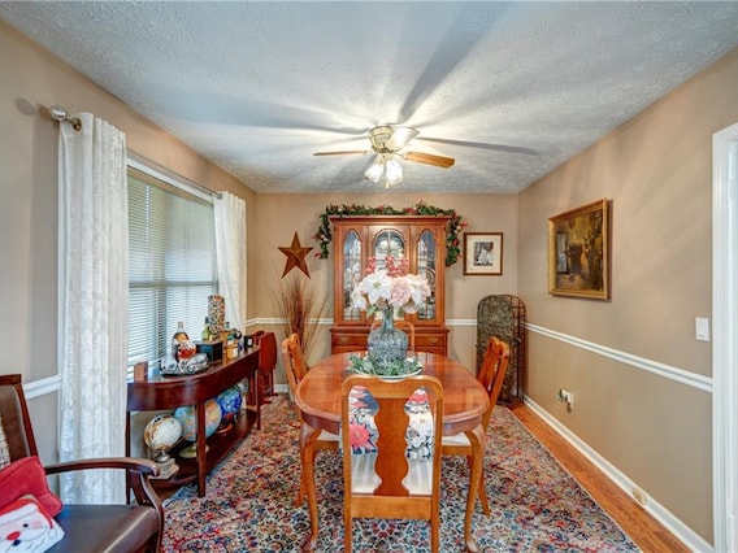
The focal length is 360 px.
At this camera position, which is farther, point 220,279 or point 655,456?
point 220,279

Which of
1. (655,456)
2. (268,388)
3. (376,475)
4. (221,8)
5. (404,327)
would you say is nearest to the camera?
(221,8)

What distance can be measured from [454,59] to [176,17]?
1.18 m

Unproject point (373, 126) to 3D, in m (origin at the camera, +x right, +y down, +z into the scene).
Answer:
(0.03, -0.99, 2.41)

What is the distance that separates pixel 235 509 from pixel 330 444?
83cm

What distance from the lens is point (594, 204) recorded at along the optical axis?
8.71 feet

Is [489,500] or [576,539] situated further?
[489,500]

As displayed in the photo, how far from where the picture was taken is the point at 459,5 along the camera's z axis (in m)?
1.37

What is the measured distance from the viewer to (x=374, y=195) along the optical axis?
170 inches

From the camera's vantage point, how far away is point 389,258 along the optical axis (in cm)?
208

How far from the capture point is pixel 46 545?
1.23m

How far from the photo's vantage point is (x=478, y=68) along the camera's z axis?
1.75 metres

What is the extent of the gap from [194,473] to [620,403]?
2.85 metres

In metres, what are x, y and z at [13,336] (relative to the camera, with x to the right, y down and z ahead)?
(-1.53, 0.26, 1.64)

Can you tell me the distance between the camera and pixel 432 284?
3.99m

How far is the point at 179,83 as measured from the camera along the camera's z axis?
1.99 meters

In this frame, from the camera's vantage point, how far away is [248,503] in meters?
2.28

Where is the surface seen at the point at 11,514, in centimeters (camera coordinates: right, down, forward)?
(-113, 76, 121)

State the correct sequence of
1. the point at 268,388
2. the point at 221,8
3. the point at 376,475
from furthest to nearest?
1. the point at 268,388
2. the point at 376,475
3. the point at 221,8

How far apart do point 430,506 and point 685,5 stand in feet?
7.34

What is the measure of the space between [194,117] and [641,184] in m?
2.85

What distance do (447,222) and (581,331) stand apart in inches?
69.2

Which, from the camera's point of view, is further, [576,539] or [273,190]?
[273,190]
